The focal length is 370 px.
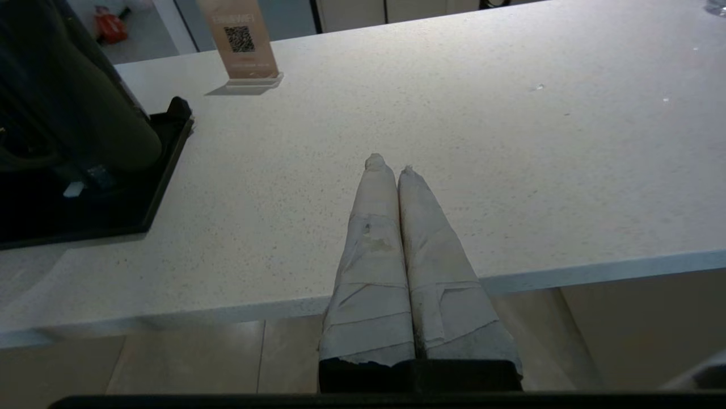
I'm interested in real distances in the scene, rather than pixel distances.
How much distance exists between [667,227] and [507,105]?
249 millimetres

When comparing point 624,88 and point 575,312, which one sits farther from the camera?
point 575,312

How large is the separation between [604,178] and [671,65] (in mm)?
282

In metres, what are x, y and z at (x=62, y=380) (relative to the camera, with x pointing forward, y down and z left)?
(1.116, 0.524, 0.931)

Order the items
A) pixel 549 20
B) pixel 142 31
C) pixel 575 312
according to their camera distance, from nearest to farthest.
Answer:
1. pixel 549 20
2. pixel 575 312
3. pixel 142 31

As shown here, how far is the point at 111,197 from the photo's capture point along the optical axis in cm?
46.5

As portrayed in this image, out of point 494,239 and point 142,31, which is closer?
point 494,239

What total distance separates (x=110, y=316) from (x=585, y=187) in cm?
53.5

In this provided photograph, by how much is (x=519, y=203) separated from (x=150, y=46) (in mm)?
3382

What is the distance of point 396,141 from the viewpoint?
497 mm

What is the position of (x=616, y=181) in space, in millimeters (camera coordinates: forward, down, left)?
(410, -34, -289)

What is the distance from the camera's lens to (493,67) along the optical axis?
0.585 m

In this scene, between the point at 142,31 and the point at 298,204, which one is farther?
the point at 142,31

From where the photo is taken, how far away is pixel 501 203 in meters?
0.409

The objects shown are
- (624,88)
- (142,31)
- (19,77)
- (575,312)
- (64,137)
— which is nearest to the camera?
(19,77)

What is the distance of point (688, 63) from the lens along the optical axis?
53.2 centimetres

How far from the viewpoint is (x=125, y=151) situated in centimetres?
45.9

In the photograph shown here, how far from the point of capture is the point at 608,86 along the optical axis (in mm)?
520

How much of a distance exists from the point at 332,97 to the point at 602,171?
1.296 ft

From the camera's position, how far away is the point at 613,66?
0.550m

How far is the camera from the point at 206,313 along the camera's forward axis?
37.4cm

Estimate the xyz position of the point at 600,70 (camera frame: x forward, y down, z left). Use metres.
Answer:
(0.546, -0.214, -0.363)

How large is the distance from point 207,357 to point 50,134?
1.026m
